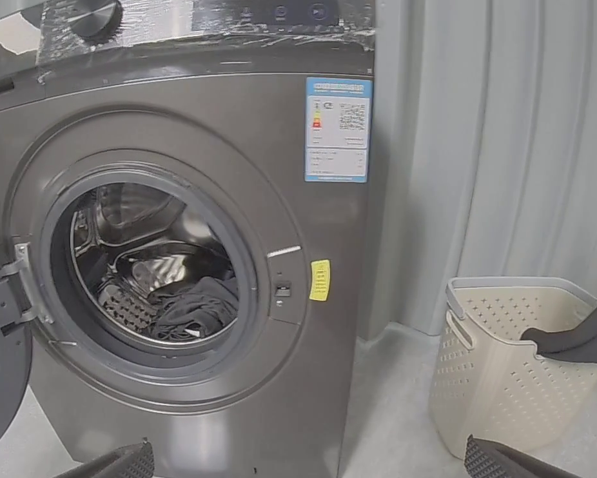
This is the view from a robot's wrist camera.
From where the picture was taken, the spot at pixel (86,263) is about 626 mm away.
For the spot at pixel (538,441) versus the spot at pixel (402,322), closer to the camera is the spot at pixel (538,441).
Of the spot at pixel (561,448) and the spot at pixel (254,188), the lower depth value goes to the spot at pixel (254,188).
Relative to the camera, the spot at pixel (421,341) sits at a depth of 1056 mm.
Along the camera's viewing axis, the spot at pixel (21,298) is 402 mm out.
